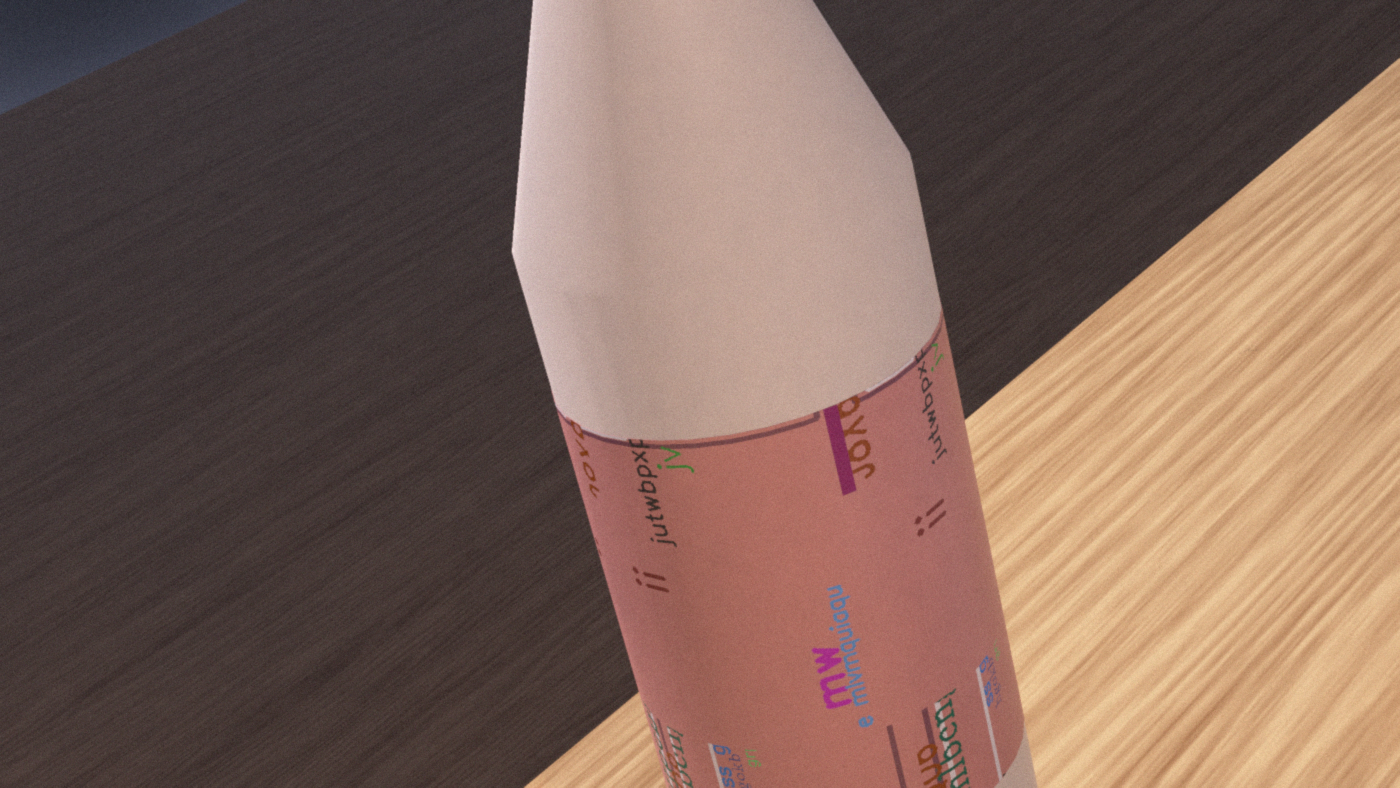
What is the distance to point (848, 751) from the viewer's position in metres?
0.327

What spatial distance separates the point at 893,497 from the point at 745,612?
27 mm

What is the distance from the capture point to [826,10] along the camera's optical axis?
4.171 meters

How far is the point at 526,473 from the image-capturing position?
270.9cm

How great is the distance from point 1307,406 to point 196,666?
2.106m

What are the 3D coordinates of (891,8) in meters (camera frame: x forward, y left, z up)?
(4.086, -0.357, 0.719)

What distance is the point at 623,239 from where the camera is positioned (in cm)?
29.6

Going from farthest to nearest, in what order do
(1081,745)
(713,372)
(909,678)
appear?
1. (1081,745)
2. (909,678)
3. (713,372)

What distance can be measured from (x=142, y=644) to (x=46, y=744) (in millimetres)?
190

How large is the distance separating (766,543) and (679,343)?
0.033 meters

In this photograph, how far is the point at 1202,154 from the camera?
10.232 feet

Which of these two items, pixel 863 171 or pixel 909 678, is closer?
pixel 863 171

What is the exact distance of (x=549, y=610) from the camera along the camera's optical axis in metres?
2.398

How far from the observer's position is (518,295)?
3.239 metres

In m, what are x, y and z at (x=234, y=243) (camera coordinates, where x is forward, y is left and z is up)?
(3.750, 0.796, 0.257)

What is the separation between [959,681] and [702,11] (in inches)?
4.33

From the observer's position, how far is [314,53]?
476.5 centimetres

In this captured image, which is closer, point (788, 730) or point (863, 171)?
point (863, 171)

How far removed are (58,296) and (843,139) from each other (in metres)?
3.591

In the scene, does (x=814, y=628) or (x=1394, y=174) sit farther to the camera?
(x=1394, y=174)

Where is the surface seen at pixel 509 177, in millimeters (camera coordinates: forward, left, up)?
(3727, 324, 368)

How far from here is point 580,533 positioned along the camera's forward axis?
2.538 metres

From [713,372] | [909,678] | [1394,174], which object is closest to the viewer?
[713,372]
